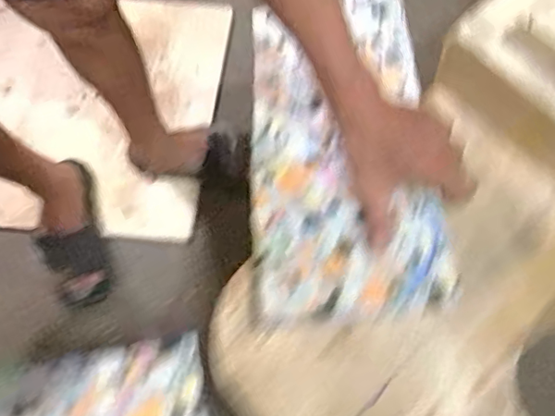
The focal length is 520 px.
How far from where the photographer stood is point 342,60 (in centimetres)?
39.4

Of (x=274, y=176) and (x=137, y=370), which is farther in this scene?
(x=274, y=176)

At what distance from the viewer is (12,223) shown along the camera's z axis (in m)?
1.036

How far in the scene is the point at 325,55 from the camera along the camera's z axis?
39.3 cm

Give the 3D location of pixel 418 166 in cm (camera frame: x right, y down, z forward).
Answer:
(11.5, -3.3, 41.4)

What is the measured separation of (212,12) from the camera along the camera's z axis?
3.695ft

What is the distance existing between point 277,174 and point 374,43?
7.05 inches

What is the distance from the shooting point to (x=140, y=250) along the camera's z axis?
101.1 centimetres

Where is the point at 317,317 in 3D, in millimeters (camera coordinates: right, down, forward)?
(36, 91, 457)

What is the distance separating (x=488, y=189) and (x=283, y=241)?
0.223 metres

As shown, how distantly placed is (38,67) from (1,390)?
2.989ft

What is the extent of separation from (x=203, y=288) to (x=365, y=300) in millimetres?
558

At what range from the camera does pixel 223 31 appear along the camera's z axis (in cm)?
112.7

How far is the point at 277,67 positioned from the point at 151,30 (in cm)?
64.0

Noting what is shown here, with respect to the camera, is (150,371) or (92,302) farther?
(92,302)

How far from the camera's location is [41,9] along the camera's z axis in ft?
1.974

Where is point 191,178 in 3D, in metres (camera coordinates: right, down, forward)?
(-0.159, -0.059, 1.029)

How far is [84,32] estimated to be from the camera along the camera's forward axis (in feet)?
2.170

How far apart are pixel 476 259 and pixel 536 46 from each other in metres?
0.212

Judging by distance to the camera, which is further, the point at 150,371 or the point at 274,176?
the point at 274,176

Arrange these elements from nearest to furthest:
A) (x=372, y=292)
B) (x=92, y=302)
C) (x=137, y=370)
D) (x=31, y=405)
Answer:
(x=31, y=405) → (x=137, y=370) → (x=372, y=292) → (x=92, y=302)

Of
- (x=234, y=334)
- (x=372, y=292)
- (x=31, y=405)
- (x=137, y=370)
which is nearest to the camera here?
(x=31, y=405)

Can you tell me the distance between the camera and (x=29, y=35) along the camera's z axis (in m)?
1.126
